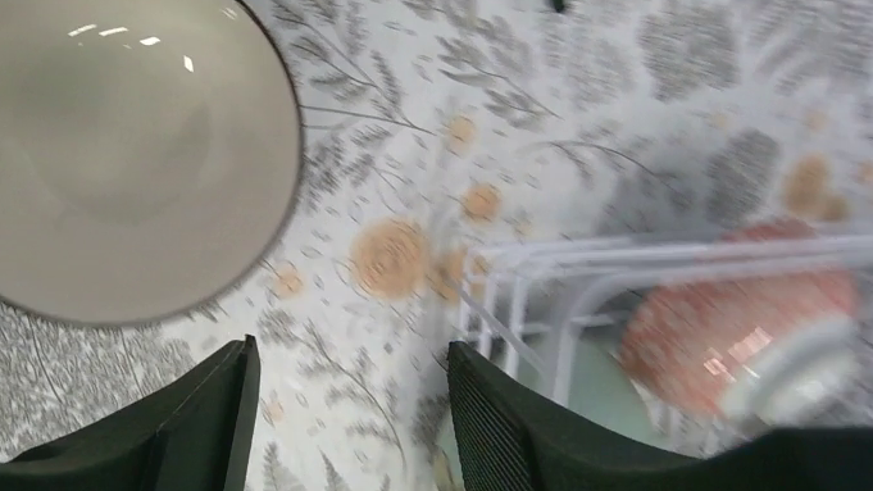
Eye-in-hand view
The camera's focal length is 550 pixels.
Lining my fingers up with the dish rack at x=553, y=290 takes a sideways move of 11.1 centimeters right.
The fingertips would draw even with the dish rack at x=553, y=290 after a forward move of 11.1 centimeters.
